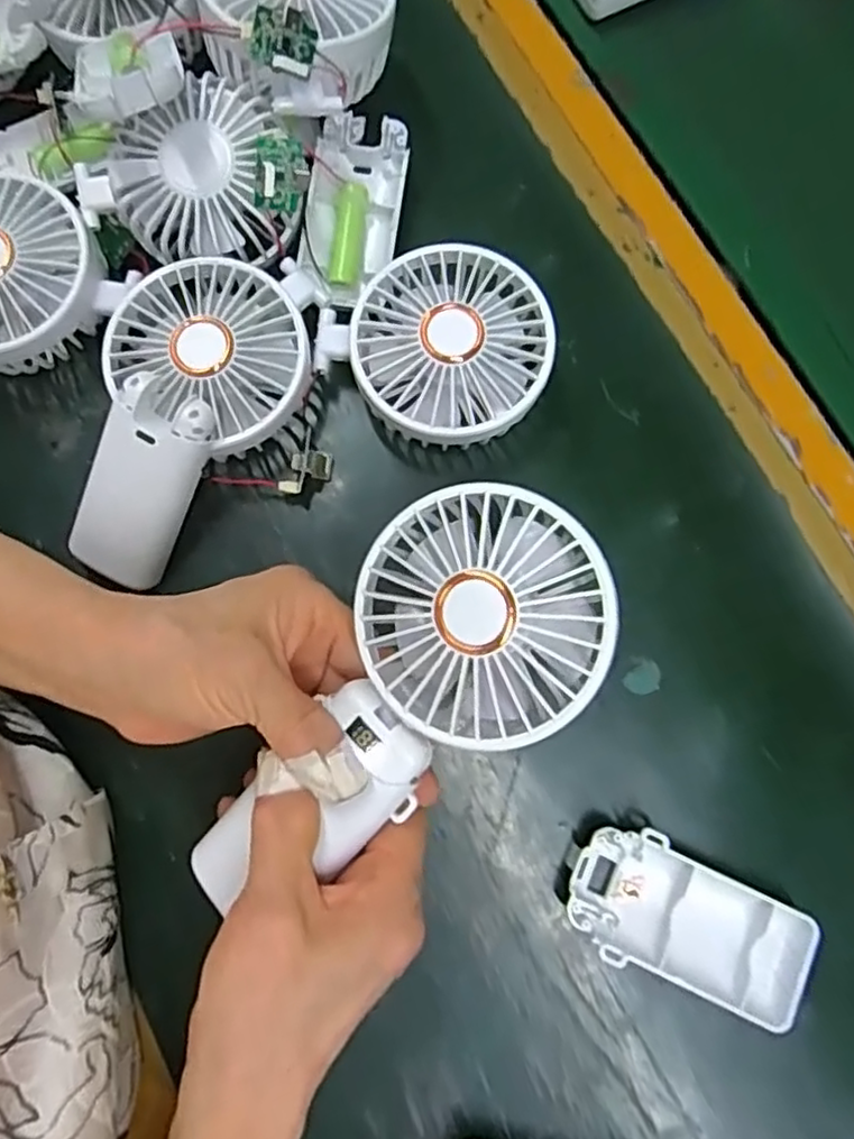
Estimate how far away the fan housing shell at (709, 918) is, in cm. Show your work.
Edges: (570, 870), (810, 974)
Physical size ≈ 10.7 cm
Size in pixels = √((810 - 570)² + (974 - 870)²) = 262 px
Focal length ≈ 730 px
Distance from the camera = focal length · physical size / size in pixels = 730 · 10.7 / 262 = 29.8 cm
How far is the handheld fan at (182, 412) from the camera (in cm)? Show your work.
Edges: (283, 284), (68, 550)
Physical size ≈ 15.1 cm
Size in pixels = √((283 - 68)² + (550 - 284)²) = 342 px
Distance from the camera = focal length · physical size / size in pixels = 730 · 15.1 / 342 = 32.2 cm
